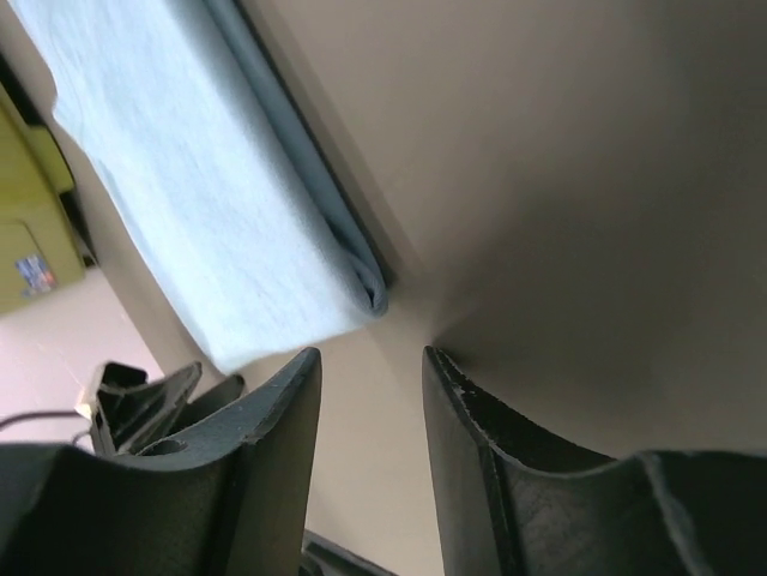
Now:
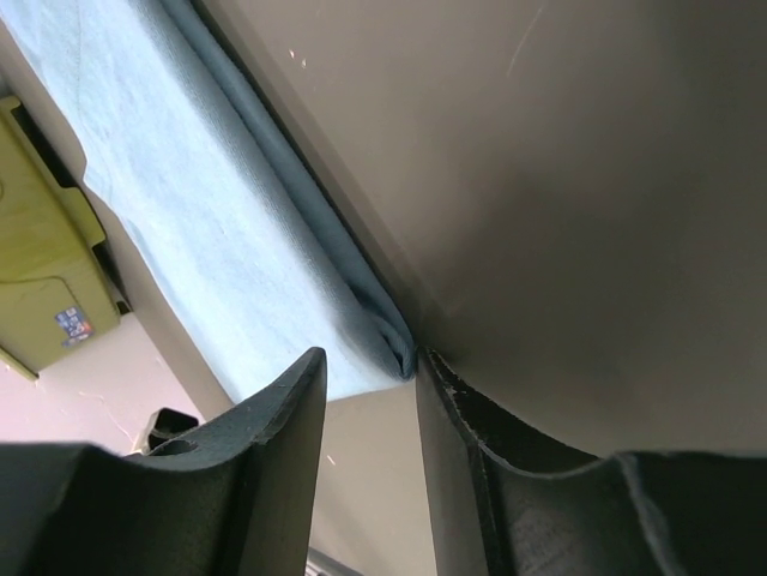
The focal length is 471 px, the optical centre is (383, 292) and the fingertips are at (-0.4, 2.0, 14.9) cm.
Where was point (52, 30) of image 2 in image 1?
out of view
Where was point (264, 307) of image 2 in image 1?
[235, 248]
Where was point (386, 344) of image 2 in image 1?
[358, 279]
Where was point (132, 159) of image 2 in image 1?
[106, 86]
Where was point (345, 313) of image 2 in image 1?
[319, 250]
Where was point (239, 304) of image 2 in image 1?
[210, 245]
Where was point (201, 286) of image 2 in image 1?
[173, 227]
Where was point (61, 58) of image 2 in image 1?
out of view
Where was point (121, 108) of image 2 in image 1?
[97, 29]
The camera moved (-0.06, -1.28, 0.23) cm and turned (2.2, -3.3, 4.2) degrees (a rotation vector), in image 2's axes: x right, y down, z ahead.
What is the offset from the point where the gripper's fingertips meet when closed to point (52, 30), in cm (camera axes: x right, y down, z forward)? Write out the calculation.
Same point in image 1: out of view, so can't triangulate
Estimated depth ≈ 22.6 cm
Right of the camera ≈ -16.1 cm
Down from the camera ≈ -12.7 cm
Offset = (right, down, depth) - fingertips = (-16.1, -12.7, 22.6) - (-0.4, 2.0, 14.9) = (-15.7, -14.7, 7.7) cm
Between the fingers? no
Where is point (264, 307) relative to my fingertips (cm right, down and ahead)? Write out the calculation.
Same point in image 1: (235, 248)
Lens distortion: small
Without the rotation = (235, 248) rotated by (-2.2, 3.3, -4.2) degrees = (263, 277)
Disparity in y = 277 - 307 = -30 px
Pixels from centre = 277 - 292 = -15 px
Depth = (focal length × move down - pixels from centre × move ahead) / disparity = (471 × (-1.28) - (-15) × 0.23) / (-30) = (-602.88 - (-3.45)) / (-30) = -599.43 / (-30) = 20.0 cm
Right of the camera = (x - centre x) × depth / focal length = (264 - 383) × 20.0 / 471 = -5.1 cm
Down from the camera = (y - centre y) × depth / focal length = (307 - 292) × 20.0 / 471 = 0.6 cm
Offset = (right, down, depth) - fingertips = (-5.1, 0.6, 20.0) - (-0.4, 2.0, 14.9) = (-4.7, -1.4, 5.1) cm
Between the fingers? no
